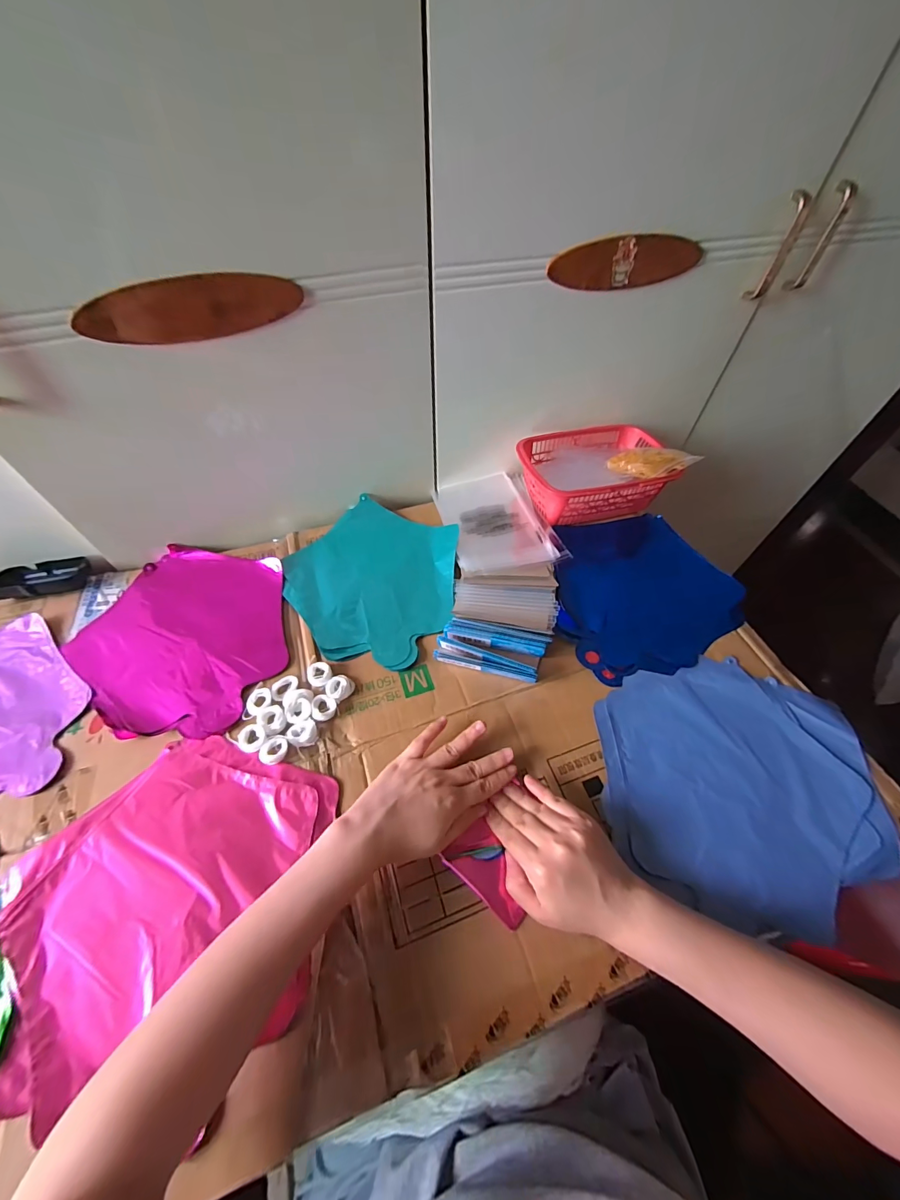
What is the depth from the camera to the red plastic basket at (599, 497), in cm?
61.4
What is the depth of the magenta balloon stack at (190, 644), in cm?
48.8
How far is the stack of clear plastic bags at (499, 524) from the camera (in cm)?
59.0
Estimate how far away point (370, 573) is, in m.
0.53
